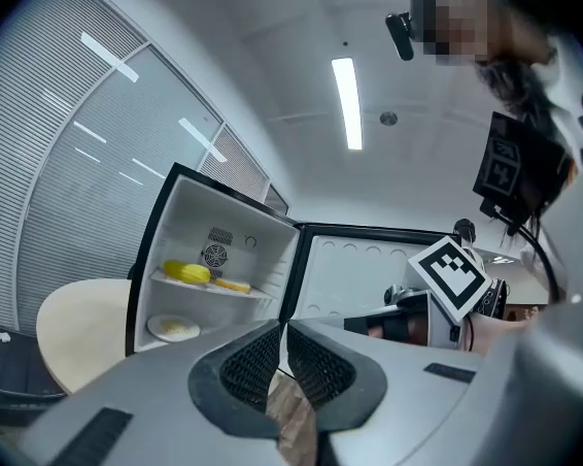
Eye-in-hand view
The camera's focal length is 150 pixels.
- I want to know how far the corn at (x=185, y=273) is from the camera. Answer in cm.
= 32.9
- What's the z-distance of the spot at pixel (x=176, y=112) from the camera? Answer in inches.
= 37.3
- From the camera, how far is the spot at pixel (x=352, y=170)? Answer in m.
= 2.966
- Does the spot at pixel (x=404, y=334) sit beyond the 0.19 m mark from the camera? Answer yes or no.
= No.
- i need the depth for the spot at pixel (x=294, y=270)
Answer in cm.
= 45.5
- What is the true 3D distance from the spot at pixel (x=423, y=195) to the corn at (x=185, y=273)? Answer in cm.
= 331.4
